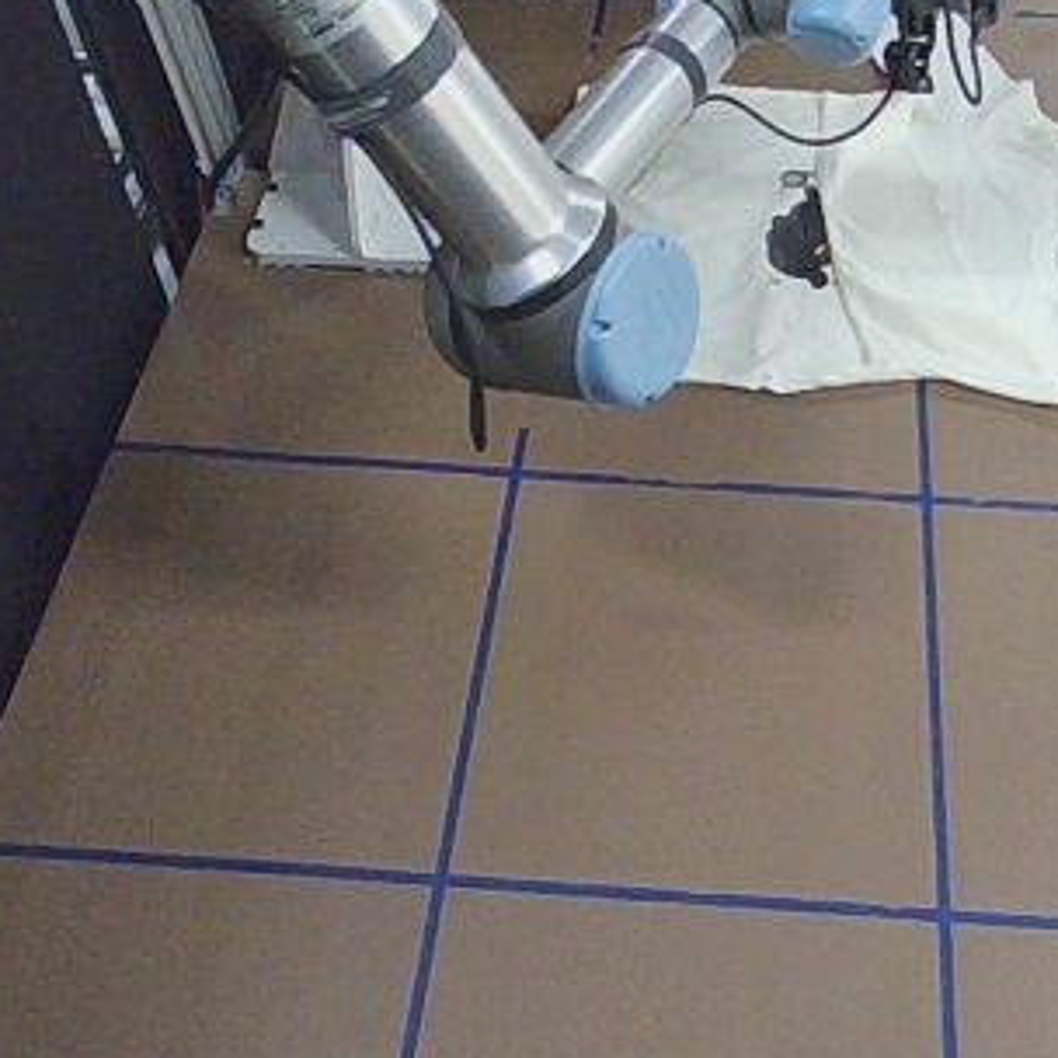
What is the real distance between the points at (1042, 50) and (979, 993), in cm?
119.4
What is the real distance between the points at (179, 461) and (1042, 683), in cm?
84.4
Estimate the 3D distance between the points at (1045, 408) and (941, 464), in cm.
13.2
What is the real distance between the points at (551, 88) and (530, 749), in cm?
89.7
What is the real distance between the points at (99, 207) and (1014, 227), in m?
0.98
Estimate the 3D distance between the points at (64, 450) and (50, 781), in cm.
34.6
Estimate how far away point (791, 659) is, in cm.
113.6
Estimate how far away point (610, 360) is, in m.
0.80
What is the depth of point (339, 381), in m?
1.32
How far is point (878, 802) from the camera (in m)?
1.06
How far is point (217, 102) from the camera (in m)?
1.38
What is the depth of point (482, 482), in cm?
124.5
